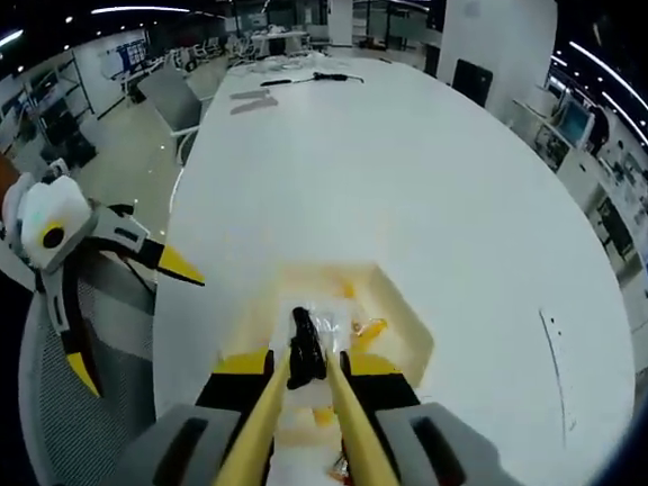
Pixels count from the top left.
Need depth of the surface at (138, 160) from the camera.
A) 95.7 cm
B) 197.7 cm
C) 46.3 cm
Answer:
B) 197.7 cm
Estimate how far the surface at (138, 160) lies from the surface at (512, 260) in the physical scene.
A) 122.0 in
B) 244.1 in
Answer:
A) 122.0 in
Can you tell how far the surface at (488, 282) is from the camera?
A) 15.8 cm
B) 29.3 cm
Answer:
B) 29.3 cm
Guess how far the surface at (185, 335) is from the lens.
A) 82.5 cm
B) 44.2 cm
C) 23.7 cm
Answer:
C) 23.7 cm
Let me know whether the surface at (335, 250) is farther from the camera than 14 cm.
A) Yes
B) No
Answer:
A) Yes
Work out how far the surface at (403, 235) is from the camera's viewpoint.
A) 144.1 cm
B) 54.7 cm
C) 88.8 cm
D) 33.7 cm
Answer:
D) 33.7 cm
